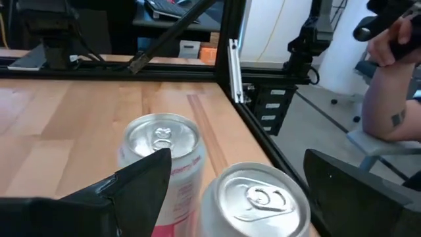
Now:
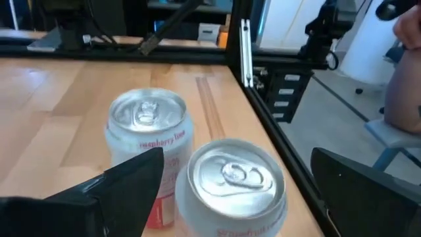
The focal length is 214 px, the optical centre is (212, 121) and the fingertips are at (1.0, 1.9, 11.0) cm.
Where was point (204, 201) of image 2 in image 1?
[235, 226]
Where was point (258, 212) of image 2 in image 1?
[287, 236]
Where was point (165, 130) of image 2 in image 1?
[183, 156]
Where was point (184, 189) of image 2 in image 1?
[210, 214]
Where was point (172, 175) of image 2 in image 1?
[186, 201]
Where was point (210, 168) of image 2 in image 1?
[234, 191]
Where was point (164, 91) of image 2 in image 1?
[175, 116]
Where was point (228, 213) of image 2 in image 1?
out of view
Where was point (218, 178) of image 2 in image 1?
[243, 202]
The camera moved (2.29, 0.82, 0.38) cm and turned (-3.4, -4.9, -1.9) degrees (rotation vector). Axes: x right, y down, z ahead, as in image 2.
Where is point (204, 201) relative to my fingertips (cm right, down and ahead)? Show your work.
Match in image 1: (235, 226)
Lens distortion: small
With the camera's turn undone = (235, 226) rotated by (3.4, 4.9, 1.9) degrees = (250, 213)
Shift in x = 250 - 204 = 46 px
Pixels from centre = 250 - 212 = 38 px
Depth = (focal length * move right - pixels from centre * move ahead) / shift = (214 * 2.29 - 38 * 0.38) / 46 = (490.06 - 14.44) / 46 = 475.62 / 46 = 10.3 cm
Right of the camera = (x - centre x) * depth / focal length = (204 - 212) * 10.3 / 214 = -0.4 cm
Down from the camera = (y - centre y) * depth / focal length = (201 - 121) * 10.3 / 214 = 3.9 cm
From the fingertips = (right, down, depth) - fingertips = (-0.4, 3.9, 10.3) - (1.0, 1.9, 11.0) = (-1.4, 2.0, -0.7) cm
Would closing now pinch that exact spot? maybe
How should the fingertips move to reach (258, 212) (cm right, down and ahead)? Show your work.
Match in image 1: (287, 236)
Lens distortion: small
With the camera's turn undone = (287, 236) rotated by (3.4, 4.9, 1.9) degrees = (302, 226)
Shift in x = 302 - 258 = 44 px
Pixels from centre = 302 - 212 = 90 px
Depth = (focal length * move right - pixels from centre * move ahead) / shift = (214 * 2.29 - 90 * 0.38) / 44 = (490.06 - 34.2) / 44 = 455.86 / 44 = 10.4 cm
Right of the camera = (x - centre x) * depth / focal length = (258 - 212) * 10.4 / 214 = 2.2 cm
Down from the camera = (y - centre y) * depth / focal length = (212 - 121) * 10.4 / 214 = 4.4 cm
From the fingertips = (right, down, depth) - fingertips = (2.2, 4.4, 10.4) - (1.0, 1.9, 11.0) = (1.2, 2.5, -0.6) cm
Would closing now pinch that exact spot? no
